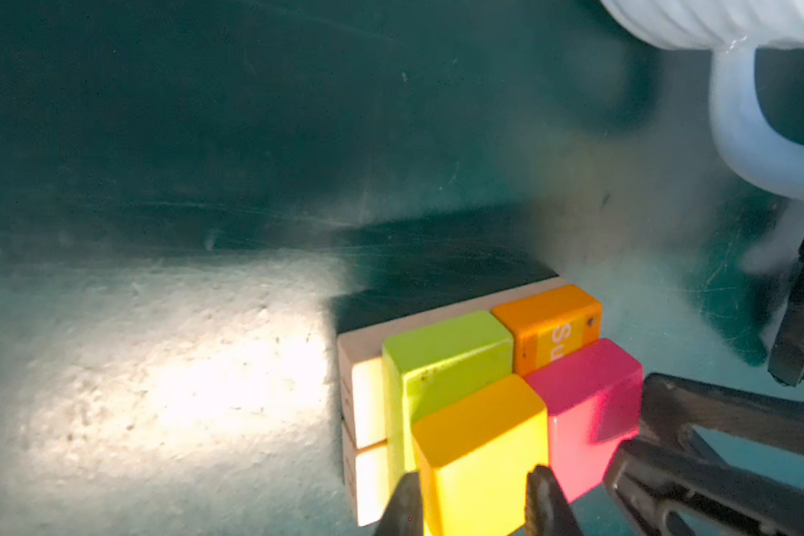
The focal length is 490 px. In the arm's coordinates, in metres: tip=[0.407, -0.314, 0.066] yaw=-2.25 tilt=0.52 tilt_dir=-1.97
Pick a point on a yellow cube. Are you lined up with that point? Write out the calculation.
Yellow cube: pixel (475, 439)
Where the gripper would land: (413, 408)
Offset right in the image ≈ 0.011 m
Offset up in the image ≈ -0.004 m
Image right, in the arm's axes = (cos(yaw), sin(yaw)) = (cos(-2.25), sin(-2.25)) = (-0.628, -0.778)
Image up, in the arm's axes = (-sin(yaw), cos(yaw)) = (0.778, -0.628)
Move = offset right · image right + offset up · image up = 0.011 · (-0.628, -0.778) + (-0.004) · (0.778, -0.628) = (-0.010, -0.006) m
New position = tip + move = (0.407, -0.314) + (-0.010, -0.006) = (0.397, -0.320) m
Distance to move = √((-0.010)² + (-0.006)²) = 0.012 m
Lined up (within 0.02 m)? 0.012 < 0.02, so yes
